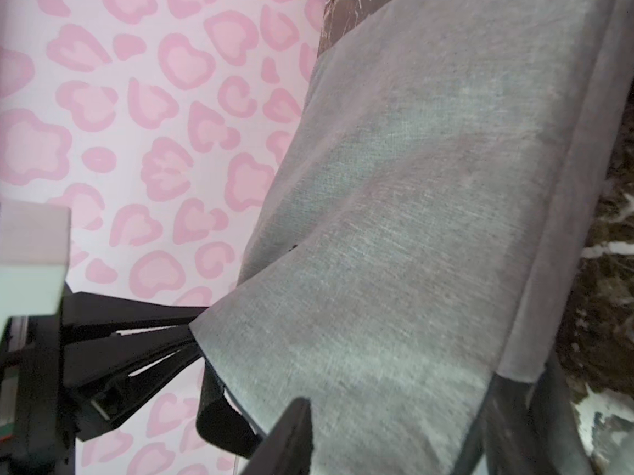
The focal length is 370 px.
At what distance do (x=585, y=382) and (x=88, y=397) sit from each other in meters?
0.242

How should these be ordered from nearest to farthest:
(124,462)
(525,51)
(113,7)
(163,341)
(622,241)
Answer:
(525,51), (622,241), (163,341), (113,7), (124,462)

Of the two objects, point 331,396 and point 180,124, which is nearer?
point 331,396

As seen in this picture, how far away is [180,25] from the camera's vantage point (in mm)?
557

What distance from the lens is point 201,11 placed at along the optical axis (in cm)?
56.0

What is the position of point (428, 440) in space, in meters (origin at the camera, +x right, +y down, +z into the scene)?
(0.033, 0.055, 0.107)

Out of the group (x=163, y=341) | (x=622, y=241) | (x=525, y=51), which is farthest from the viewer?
(x=163, y=341)

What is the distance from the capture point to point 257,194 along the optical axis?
651 millimetres

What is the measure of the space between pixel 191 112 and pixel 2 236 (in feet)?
1.576

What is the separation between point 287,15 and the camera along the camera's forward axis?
59.6cm

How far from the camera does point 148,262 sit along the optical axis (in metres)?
0.623

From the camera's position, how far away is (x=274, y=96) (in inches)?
24.45

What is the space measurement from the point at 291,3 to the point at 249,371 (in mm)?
581

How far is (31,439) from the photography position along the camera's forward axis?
0.610 feet

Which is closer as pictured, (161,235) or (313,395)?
(313,395)

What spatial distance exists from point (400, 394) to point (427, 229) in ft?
0.178

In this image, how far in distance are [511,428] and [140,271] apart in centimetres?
62.1

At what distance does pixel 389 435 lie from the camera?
0.117 m

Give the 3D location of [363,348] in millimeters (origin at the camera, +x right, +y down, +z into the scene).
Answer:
(18, 37, 136)

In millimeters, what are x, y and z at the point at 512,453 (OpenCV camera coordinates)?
(40, 41, 71)

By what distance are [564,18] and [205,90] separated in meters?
0.550

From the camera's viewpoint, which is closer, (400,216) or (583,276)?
(400,216)

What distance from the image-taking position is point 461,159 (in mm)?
135
